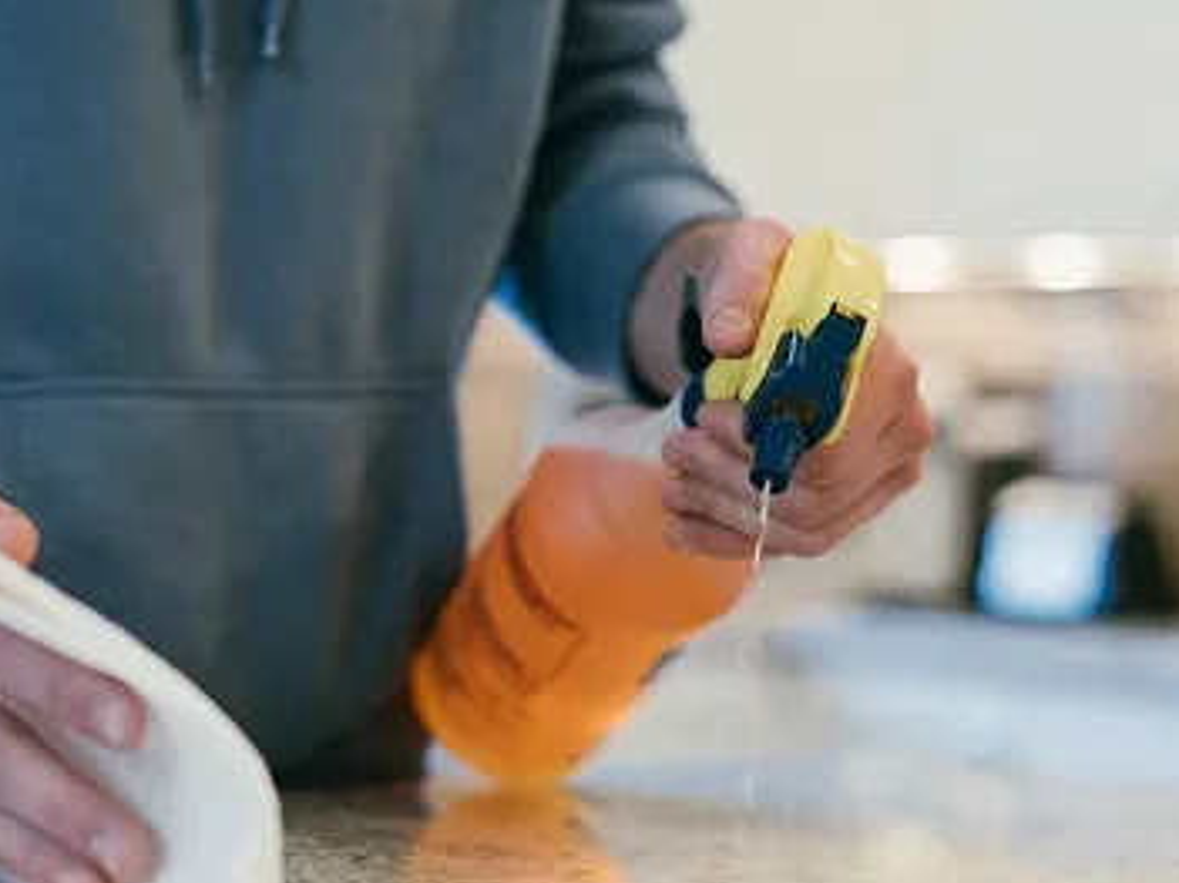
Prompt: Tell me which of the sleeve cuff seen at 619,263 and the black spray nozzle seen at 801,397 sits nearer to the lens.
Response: The black spray nozzle, by the look of it.

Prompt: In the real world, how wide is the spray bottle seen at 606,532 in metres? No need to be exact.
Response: 0.1 m

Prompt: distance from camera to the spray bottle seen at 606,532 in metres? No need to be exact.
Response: Maybe 1.4 m.

